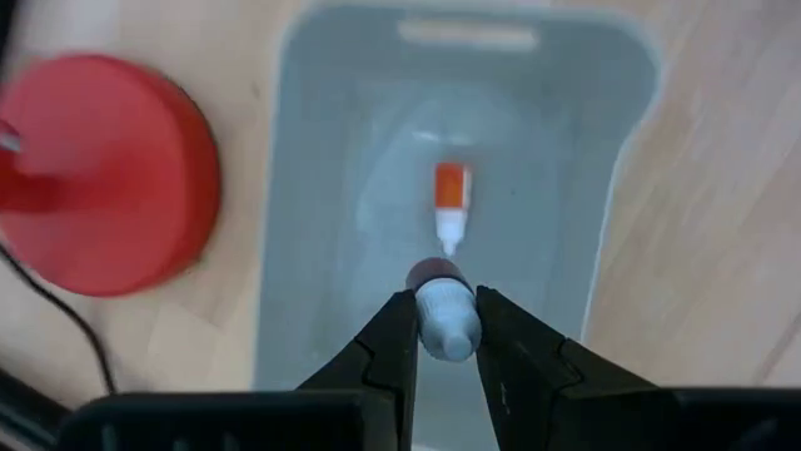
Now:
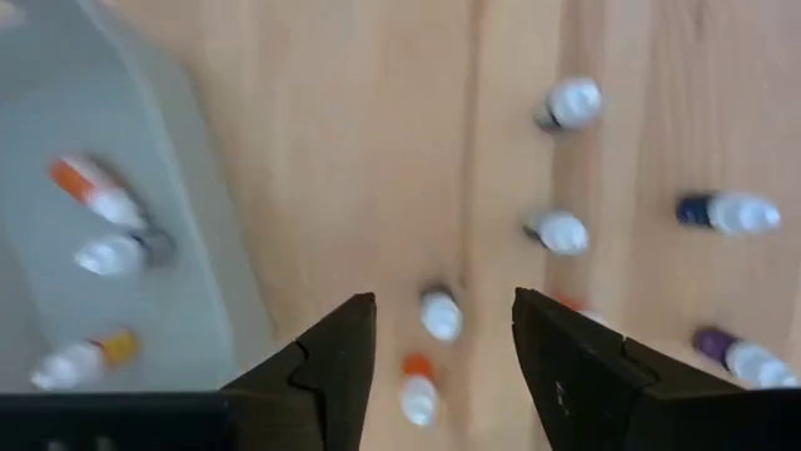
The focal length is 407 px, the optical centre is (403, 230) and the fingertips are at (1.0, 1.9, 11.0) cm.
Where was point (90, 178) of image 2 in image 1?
[464, 194]
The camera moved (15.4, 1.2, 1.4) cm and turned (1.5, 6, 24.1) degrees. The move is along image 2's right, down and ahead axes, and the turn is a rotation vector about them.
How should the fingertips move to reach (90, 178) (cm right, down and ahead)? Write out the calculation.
Same point in image 1: (464, 194)
Lens distortion: small
Corrected for the turn = (464, 194) rotated by (-1.5, -6, -24.1) degrees = (405, 192)
Parallax in x = 405 − 90 = 315 px
Pixels from centre = 405 − 403 = 2 px
Depth = (focal length × move right − pixels from centre × move ahead) / parallax = (407 × 15.4 − 2 × 1.4) / 315 = (6267.8 − 2.8) / 315 = 6265 / 315 = 19.9 cm
Right of the camera ≈ -15.6 cm
Down from the camera ≈ -2.6 cm
Offset = (right, down, depth) − fingertips = (-15.6, -2.6, 19.9) − (1.0, 1.9, 11.0) = (-16.6, -4.5, 8.9) cm
If I closed now, would that point be between the fingertips? no
